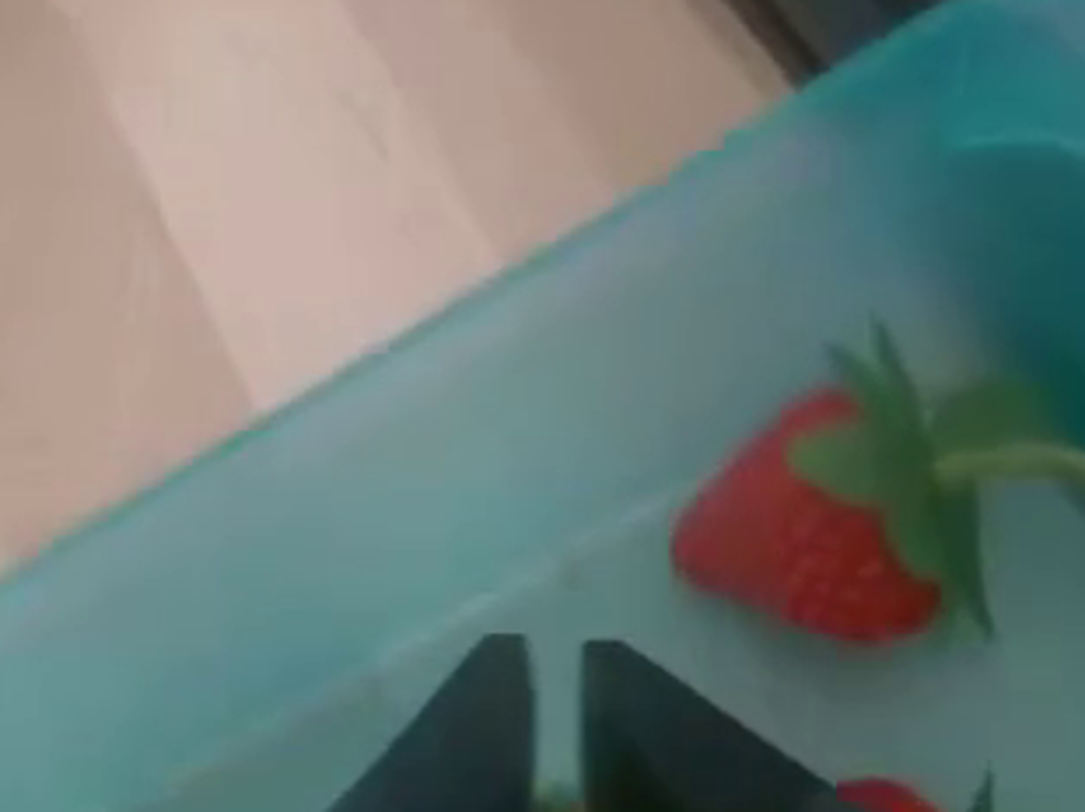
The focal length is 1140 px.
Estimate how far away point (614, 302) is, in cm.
11.9
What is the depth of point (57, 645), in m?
0.120
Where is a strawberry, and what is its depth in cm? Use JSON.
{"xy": [831, 530], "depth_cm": 13.3}
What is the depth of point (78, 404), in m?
0.196
